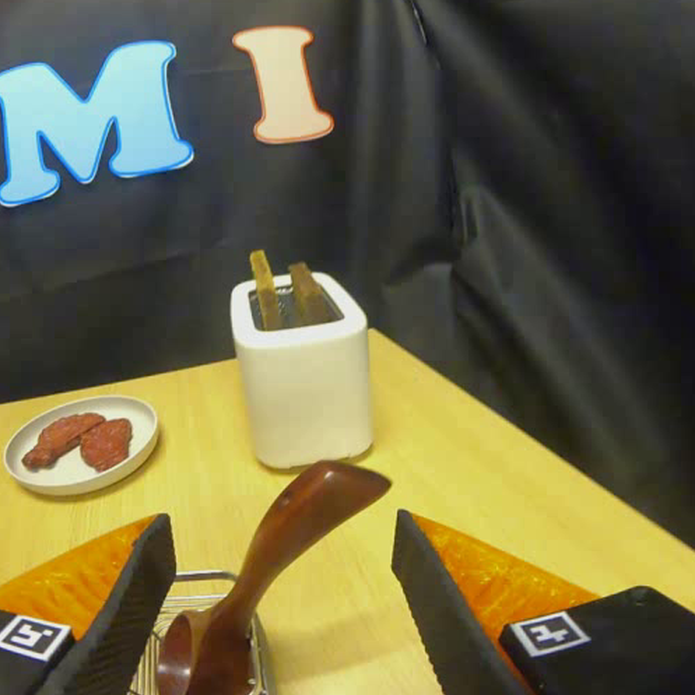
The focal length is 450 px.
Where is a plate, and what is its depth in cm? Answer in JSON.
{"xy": [70, 478], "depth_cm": 44.4}
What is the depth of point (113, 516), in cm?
39.0
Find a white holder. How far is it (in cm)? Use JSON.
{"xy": [306, 364], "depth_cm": 38.2}
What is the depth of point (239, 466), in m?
0.46
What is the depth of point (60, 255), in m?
0.70
